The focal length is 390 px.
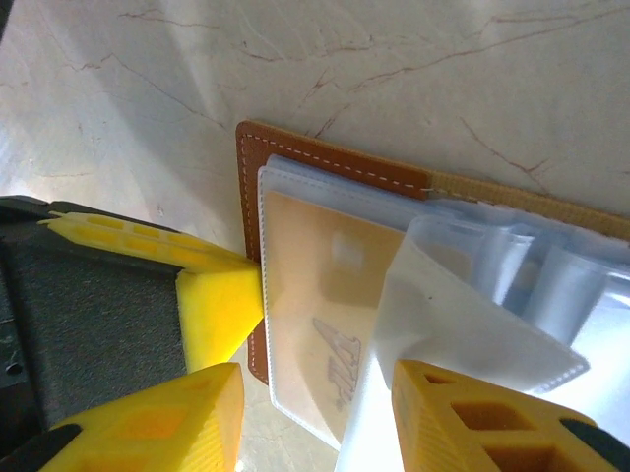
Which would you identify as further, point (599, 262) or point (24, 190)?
point (24, 190)

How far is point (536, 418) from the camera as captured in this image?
0.06 metres

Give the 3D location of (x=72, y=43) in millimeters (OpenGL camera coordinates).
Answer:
(-95, 77, -152)

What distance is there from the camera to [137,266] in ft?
0.29

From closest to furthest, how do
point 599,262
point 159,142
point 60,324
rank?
point 599,262 → point 60,324 → point 159,142

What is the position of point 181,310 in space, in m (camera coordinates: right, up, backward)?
(-0.032, -0.018, -0.095)

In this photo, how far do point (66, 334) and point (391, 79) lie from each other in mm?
91

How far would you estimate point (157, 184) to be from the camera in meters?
0.15

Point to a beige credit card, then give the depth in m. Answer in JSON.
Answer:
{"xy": [325, 315], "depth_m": 0.106}

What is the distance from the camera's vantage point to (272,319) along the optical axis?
4.90 inches

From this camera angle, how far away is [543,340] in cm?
7.0

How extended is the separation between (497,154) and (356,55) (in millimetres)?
36

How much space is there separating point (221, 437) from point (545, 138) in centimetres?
8.2

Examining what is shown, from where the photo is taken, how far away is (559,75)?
6.3 cm

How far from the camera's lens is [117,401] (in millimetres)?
71

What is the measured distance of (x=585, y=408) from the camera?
7.5 cm

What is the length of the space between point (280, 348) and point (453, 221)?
7.7 cm

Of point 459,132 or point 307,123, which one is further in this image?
point 307,123
